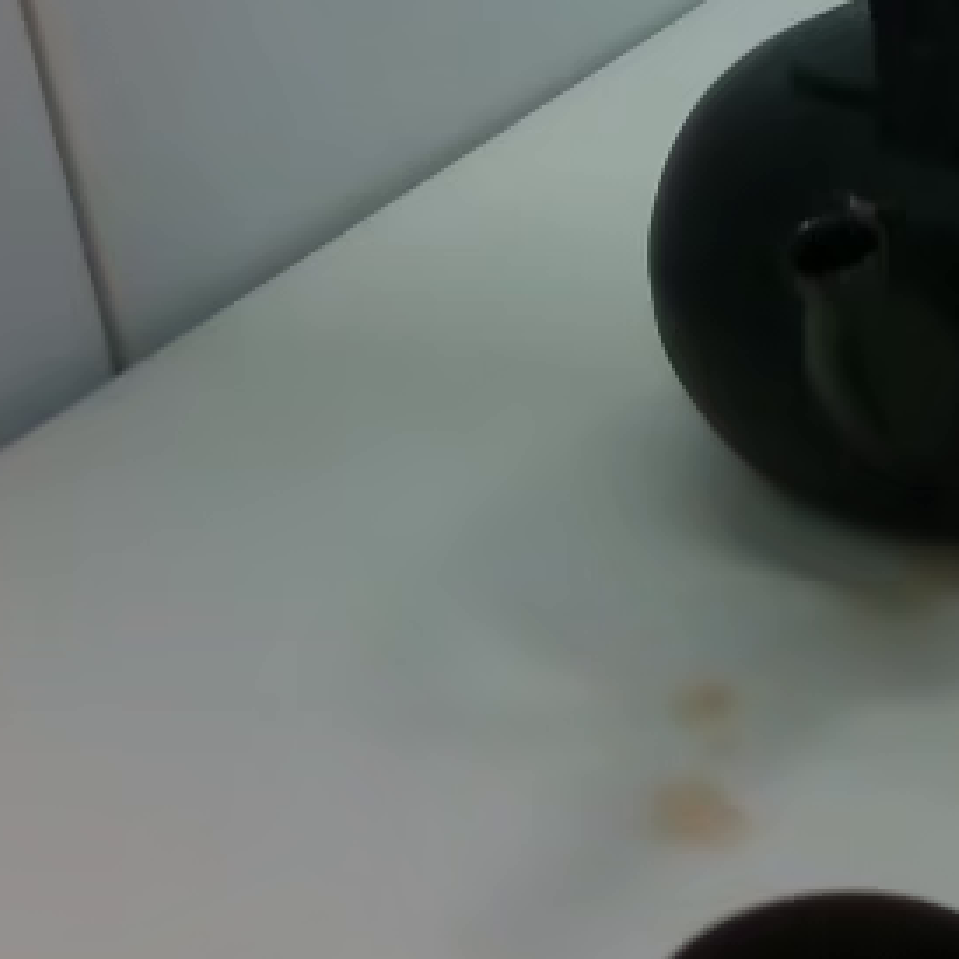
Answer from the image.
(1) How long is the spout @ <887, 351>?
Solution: 47 millimeters.
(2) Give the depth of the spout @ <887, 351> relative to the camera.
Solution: 342 millimeters.
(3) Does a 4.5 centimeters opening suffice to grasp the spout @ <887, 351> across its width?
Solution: Yes.
